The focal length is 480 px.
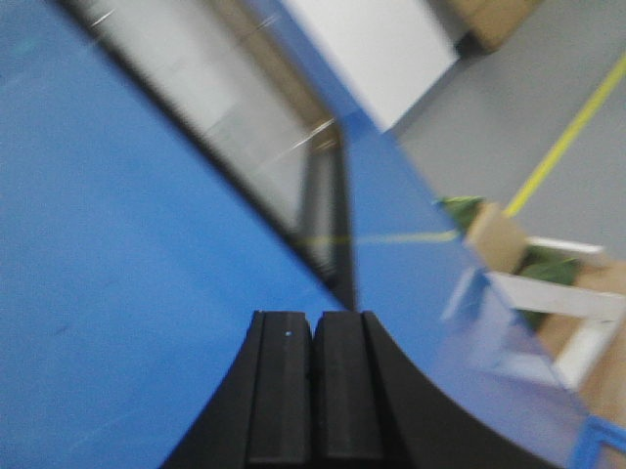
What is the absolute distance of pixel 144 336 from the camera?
21.2 centimetres

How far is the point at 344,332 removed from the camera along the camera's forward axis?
0.10 metres

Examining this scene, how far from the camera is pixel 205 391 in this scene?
0.23 meters

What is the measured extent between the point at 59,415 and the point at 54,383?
0.041 ft

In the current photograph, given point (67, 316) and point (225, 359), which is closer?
point (67, 316)

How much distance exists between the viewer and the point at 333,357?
9.3 cm

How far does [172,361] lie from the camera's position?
21.7 cm

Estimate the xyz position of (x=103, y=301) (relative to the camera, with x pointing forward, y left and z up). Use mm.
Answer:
(206, 89, -35)

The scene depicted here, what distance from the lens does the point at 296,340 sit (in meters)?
0.10

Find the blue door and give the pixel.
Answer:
[128, 294]

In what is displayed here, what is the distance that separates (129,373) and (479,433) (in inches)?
6.78

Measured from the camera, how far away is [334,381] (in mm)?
87

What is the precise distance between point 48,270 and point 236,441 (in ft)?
0.52

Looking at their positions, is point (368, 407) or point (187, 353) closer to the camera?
point (368, 407)

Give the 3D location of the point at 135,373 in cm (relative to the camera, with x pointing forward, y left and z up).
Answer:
(20.7, 7.5, -6.6)

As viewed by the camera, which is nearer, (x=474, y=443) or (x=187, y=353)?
(x=474, y=443)

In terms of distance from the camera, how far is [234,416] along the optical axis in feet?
0.25
